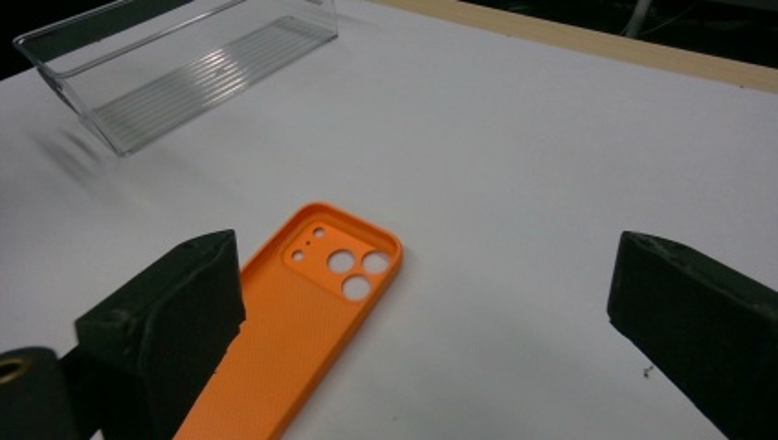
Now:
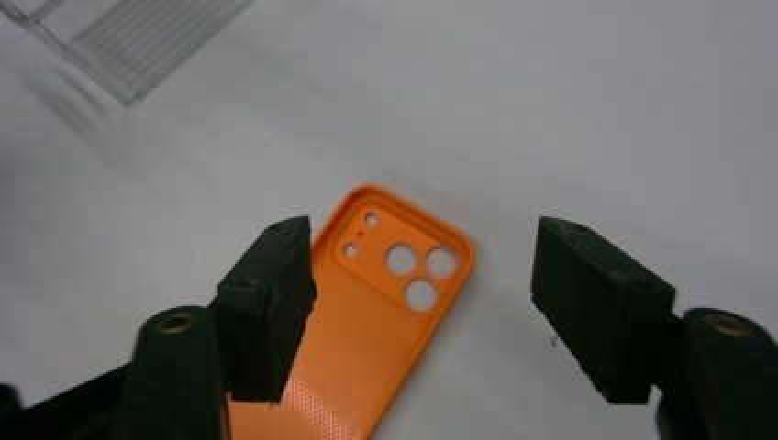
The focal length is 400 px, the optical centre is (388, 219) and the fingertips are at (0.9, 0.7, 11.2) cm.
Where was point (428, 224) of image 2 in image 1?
[366, 232]
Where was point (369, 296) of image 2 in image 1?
[311, 289]
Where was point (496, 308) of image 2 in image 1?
[422, 297]
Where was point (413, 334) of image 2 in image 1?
[346, 319]
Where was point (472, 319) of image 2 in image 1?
[402, 305]
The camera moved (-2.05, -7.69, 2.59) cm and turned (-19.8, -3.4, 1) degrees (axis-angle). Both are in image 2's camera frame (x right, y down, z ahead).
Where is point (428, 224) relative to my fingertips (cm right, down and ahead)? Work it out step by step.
Same point in image 1: (366, 232)
Lens distortion: small
Without the rotation = (366, 232) rotated by (19.8, 3.4, -1) degrees = (388, 90)
Disparity in y = 90 − 224 = -134 px
Pixels from centre = 90 − 219 = -129 px
Depth = (focal length × move down − pixels from centre × move ahead) ÷ disparity = (400 × (-7.69) − (-129) × 2.59) ÷ (-134) = (-3076 − (-334.11)) ÷ (-134) = -2741.89 ÷ (-134) = 20.5 cm
Right of the camera = (x − centre x) × depth ÷ focal length = (428 − 388) × 20.5 ÷ 400 = 2.0 cm
Down from the camera = (y − centre y) × depth ÷ focal length = (224 − 219) × 20.5 ÷ 400 = 0.3 cm
From the fingertips = (right, down, depth) − fingertips = (2.0, 0.3, 20.5) − (0.9, 0.7, 11.2) = (1.1, -0.4, 9.3) cm
Would closing now pinch that exact spot? no
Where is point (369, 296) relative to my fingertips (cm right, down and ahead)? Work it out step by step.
Same point in image 1: (311, 289)
Lens distortion: small
Without the rotation = (311, 289) rotated by (19.8, 3.4, -1) degrees = (336, 150)
Disparity in y = 150 − 296 = -146 px
Pixels from centre = 150 − 219 = -69 px
Depth = (focal length × move down − pixels from centre × move ahead) ÷ disparity = (400 × (-7.69) − (-69) × 2.59) ÷ (-146) = (-3076 − (-178.71)) ÷ (-146) = -2897.29 ÷ (-146) = 19.8 cm
Right of the camera = (x − centre x) × depth ÷ focal length = (369 − 388) × 19.8 ÷ 400 = -0.9 cm
Down from the camera = (y − centre y) × depth ÷ focal length = (296 − 219) × 19.8 ÷ 400 = 3.8 cm
From the fingertips = (right, down, depth) − fingertips = (-0.9, 3.8, 19.8) − (0.9, 0.7, 11.2) = (-1.8, 3.1, 8.6) cm
Would closing now pinch that exact spot? no
